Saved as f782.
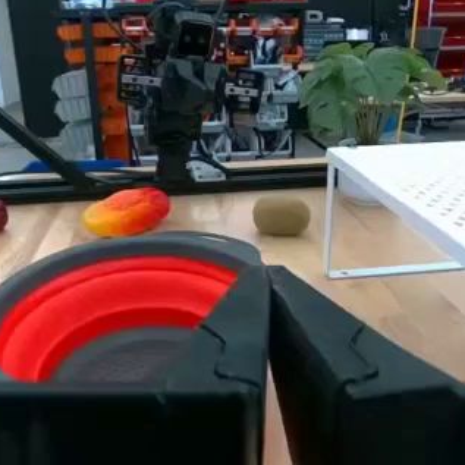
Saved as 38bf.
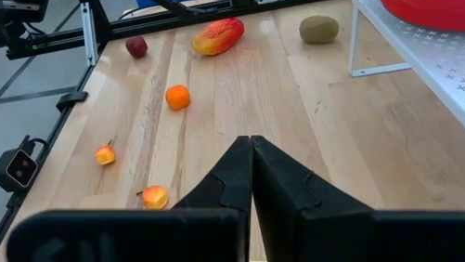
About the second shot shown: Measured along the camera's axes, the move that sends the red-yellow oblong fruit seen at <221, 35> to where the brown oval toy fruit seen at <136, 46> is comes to 19 centimeters to the left, 1 centimeter down and 5 centimeters forward.
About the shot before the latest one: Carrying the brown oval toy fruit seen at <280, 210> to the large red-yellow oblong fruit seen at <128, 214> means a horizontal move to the left in the frame.
